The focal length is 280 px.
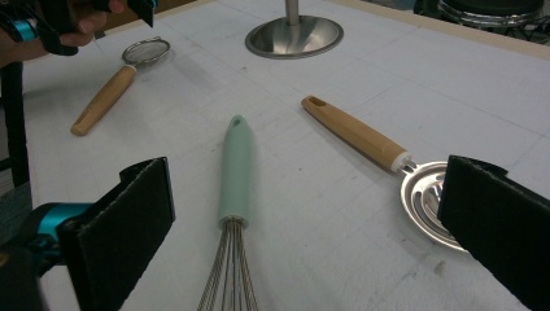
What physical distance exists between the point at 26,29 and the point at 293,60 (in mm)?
269

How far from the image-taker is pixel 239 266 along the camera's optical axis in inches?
7.01

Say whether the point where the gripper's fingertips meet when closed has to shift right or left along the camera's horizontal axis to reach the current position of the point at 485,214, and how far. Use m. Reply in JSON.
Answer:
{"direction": "right", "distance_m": 0.048}

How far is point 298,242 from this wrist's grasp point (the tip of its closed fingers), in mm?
95

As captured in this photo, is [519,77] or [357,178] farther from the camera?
[519,77]

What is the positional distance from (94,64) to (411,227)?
490 mm

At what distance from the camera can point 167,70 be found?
0.392 metres

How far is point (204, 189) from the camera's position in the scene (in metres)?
0.231

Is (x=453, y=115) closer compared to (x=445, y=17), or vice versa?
(x=453, y=115)

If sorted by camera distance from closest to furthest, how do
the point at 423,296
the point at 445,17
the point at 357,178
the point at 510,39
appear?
the point at 423,296
the point at 357,178
the point at 510,39
the point at 445,17

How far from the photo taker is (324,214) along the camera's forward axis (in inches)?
8.10

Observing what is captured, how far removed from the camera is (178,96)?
340mm

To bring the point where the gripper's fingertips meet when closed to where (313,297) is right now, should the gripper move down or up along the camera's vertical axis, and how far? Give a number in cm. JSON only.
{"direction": "down", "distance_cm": 7.6}

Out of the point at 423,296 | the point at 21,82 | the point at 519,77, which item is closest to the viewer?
the point at 423,296

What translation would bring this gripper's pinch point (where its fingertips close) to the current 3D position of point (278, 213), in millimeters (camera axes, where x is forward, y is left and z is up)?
(99, 6, -35)

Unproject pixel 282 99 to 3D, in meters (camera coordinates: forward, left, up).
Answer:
(0.313, -0.008, 0.063)

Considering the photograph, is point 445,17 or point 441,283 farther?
point 445,17

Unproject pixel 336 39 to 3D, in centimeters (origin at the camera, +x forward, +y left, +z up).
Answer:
(38.8, -8.6, 16.1)

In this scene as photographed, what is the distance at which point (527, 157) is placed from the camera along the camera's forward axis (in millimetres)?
219

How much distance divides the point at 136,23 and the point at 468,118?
2.050 feet

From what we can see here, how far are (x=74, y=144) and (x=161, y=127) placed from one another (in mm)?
95

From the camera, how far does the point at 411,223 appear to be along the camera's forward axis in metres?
0.193

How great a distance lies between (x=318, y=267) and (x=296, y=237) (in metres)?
0.025

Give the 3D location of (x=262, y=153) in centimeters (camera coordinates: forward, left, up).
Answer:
(25.8, 1.1, 0.2)

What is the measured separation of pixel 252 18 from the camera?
49.6 centimetres

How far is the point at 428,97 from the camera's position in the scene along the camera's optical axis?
0.284 meters

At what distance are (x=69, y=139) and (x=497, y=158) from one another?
410 mm
